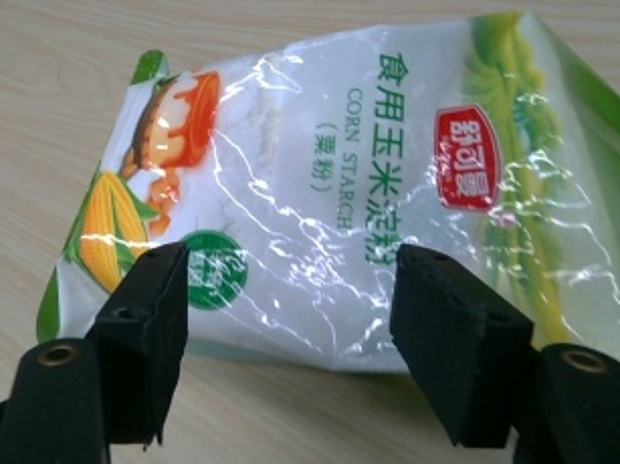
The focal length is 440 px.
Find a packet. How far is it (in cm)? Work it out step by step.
Position in the image: (338, 146)
Opposite edges: (356, 371), (399, 26)
Apparent size = sqrt((399 - 356)^2 + (371 - 26)^2) = 348 px
Actual size ≈ 11.5 cm
Depth = focal length * actual size / apparent size = 440 * 11.5 / 348 = 14.5 cm
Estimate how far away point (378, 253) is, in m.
0.134
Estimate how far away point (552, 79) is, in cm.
13.4
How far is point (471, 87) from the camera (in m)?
0.145
